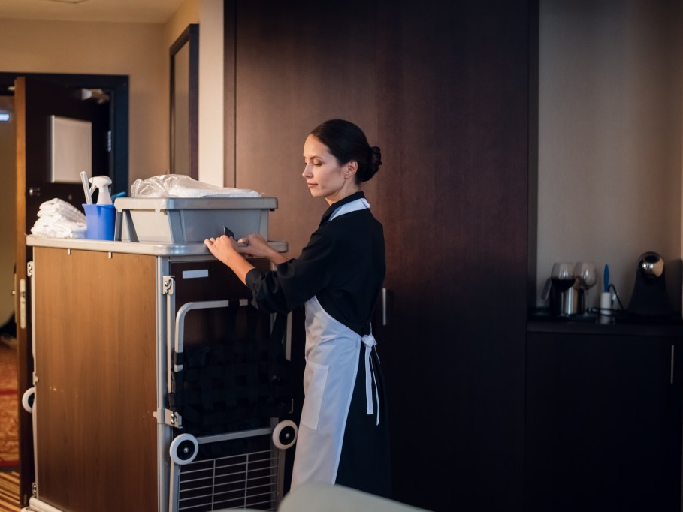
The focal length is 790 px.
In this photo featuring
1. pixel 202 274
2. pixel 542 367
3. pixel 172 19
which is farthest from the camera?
pixel 172 19

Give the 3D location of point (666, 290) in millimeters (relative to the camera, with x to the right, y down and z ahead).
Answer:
(1221, 131, 2983)

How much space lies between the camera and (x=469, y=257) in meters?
2.97

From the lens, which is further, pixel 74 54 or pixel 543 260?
pixel 74 54

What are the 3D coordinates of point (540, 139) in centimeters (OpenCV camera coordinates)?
(83, -48, 329)

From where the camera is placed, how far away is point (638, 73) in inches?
125

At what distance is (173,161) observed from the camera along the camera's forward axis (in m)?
4.90

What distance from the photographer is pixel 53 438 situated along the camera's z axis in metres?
2.83

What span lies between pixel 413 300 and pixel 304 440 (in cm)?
100

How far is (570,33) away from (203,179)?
1.74 m

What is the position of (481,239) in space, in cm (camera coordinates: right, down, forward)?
(52, -6, 296)

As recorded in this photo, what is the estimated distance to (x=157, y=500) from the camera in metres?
2.25

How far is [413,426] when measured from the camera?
3042 millimetres

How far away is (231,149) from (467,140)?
3.53 ft

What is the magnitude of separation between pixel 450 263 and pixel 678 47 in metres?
1.26

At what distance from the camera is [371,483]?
2203 mm

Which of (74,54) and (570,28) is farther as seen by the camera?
(74,54)

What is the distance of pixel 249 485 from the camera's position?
2.40 meters

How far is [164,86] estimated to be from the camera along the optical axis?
5.16m

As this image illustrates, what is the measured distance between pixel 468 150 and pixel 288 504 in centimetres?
212

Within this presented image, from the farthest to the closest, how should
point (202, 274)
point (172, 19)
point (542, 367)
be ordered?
point (172, 19), point (542, 367), point (202, 274)

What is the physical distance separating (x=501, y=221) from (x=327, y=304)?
104 centimetres

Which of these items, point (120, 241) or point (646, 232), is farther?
point (646, 232)
